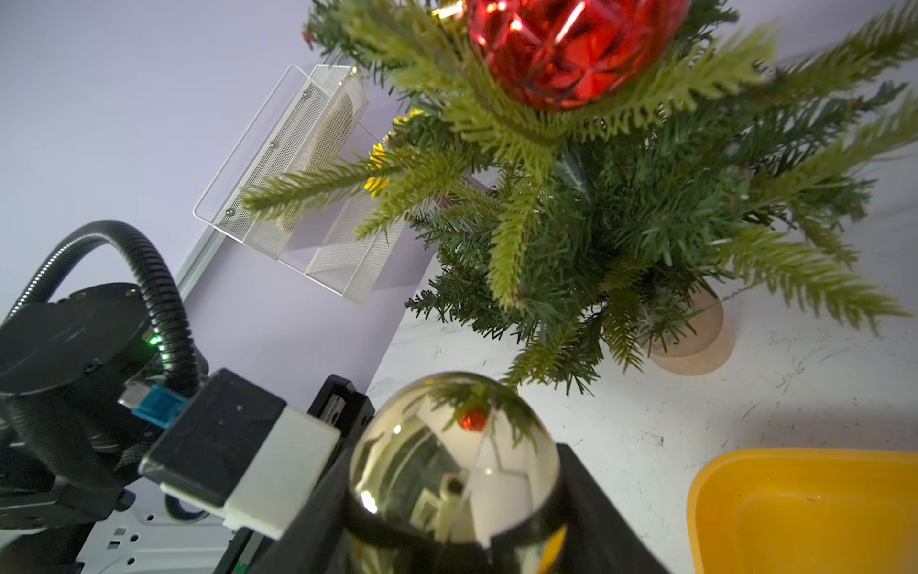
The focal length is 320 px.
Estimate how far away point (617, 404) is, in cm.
35.2
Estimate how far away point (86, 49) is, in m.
0.47
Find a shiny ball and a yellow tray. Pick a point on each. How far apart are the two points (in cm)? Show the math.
Shiny ball: pixel (562, 50), depth ≈ 7.3 cm
Yellow tray: pixel (789, 511), depth ≈ 23.6 cm
Difference in the image plane ≈ 30.2 cm
Depth difference = 23.6 - 7.3 = 16.3 cm
Straight-line distance = √(difference in the image plane² + depth difference²) = √(30.2² + 16.3²) = 34.3 cm
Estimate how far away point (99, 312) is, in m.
0.15
